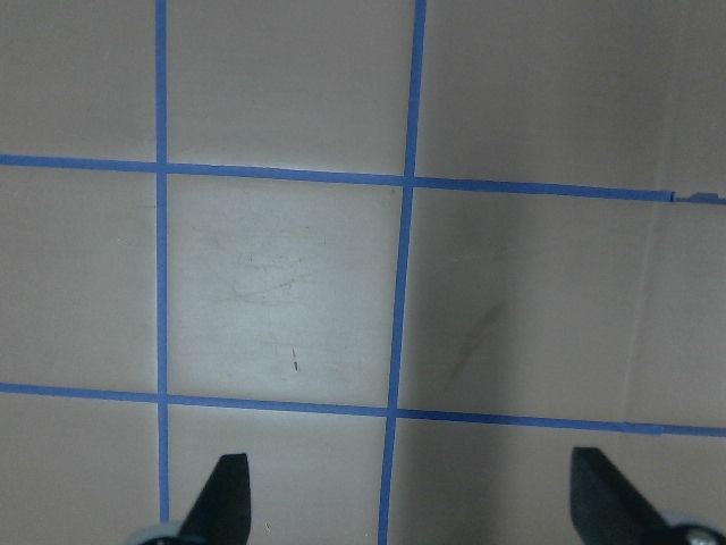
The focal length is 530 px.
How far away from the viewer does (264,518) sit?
57.2 cm

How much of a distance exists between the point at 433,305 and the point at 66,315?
0.374 metres

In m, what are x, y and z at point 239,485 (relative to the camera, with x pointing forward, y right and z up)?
(0.135, -0.032, -0.054)

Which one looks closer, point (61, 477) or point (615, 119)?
point (615, 119)

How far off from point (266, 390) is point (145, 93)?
313 mm

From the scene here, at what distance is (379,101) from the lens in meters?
0.494

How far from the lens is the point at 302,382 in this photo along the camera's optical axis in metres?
0.544

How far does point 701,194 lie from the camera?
19.82 inches

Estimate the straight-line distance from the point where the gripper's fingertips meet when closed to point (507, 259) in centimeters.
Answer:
38.6

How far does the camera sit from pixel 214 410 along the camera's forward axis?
0.552 meters

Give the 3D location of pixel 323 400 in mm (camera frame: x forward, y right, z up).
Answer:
(547, -44, -131)

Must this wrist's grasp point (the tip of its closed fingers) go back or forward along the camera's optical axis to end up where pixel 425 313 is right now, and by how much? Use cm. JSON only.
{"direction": "forward", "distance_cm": 36.9}

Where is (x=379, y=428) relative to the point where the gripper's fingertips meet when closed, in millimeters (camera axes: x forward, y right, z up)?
(391, 2, -104)

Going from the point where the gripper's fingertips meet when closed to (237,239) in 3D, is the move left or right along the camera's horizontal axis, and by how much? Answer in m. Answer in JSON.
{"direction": "left", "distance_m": 0.139}

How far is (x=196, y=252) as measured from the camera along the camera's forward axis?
52.4cm

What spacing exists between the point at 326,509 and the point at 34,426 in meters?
0.324

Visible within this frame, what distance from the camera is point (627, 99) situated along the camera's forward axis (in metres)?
0.489

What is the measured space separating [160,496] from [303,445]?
16.9cm

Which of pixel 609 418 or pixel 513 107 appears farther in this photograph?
pixel 609 418

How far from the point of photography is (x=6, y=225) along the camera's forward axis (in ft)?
1.714

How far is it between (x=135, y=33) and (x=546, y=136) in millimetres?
396

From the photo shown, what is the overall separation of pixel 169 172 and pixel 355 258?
199mm

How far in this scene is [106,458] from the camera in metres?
0.564

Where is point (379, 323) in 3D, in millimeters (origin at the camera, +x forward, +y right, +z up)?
(532, 14, -49)
